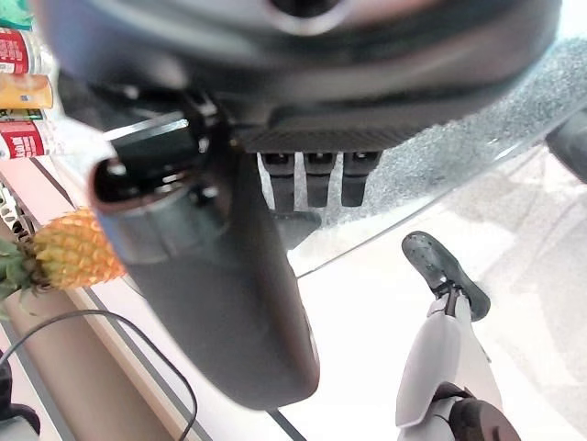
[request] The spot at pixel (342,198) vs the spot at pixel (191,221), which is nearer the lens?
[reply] spot at pixel (191,221)
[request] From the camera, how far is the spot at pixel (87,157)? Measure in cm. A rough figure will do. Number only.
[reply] 49
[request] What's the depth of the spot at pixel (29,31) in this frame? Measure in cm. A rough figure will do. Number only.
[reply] 38
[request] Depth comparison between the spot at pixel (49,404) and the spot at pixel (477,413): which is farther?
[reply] spot at pixel (49,404)
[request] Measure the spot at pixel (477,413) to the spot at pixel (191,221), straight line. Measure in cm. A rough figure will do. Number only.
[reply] 26
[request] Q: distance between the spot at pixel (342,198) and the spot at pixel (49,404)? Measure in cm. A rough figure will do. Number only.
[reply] 123
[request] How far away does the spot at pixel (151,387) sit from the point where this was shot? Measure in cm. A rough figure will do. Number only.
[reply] 94
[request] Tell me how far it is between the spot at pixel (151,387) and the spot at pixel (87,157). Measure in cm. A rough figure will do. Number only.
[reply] 82
